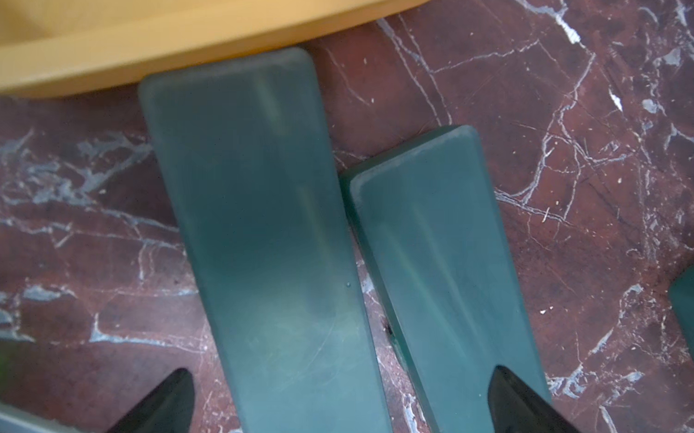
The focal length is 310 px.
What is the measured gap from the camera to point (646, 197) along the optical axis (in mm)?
212

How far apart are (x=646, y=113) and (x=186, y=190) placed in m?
0.27

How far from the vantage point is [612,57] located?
189 mm

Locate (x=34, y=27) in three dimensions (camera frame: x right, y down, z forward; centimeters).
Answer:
(-12.7, -7.2, 12.0)

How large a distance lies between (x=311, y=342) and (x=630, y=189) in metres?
0.22

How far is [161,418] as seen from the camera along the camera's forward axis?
7.9 cm

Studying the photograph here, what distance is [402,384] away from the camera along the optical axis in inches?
7.45

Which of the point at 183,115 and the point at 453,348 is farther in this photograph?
the point at 453,348

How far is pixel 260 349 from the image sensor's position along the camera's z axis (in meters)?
0.14

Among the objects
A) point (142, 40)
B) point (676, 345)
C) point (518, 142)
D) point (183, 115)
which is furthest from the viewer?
point (676, 345)

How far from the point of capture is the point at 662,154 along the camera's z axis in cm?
21.0

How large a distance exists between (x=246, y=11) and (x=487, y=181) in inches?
4.91

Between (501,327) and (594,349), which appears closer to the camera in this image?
(501,327)

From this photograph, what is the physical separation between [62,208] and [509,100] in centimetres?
22.9

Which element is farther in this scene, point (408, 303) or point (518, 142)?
point (518, 142)

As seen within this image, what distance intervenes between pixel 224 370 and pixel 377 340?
0.08 meters

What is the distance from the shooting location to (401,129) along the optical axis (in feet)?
0.54

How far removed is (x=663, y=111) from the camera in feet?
0.67

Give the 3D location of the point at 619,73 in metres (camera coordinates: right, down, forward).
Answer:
(0.167, -0.083, 0.191)

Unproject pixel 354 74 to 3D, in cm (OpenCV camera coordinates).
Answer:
(0.4, -6.7, 15.4)

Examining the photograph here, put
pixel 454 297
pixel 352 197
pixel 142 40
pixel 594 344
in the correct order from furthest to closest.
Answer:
1. pixel 594 344
2. pixel 454 297
3. pixel 352 197
4. pixel 142 40

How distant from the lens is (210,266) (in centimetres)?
12.7

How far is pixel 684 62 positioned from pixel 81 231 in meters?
0.36
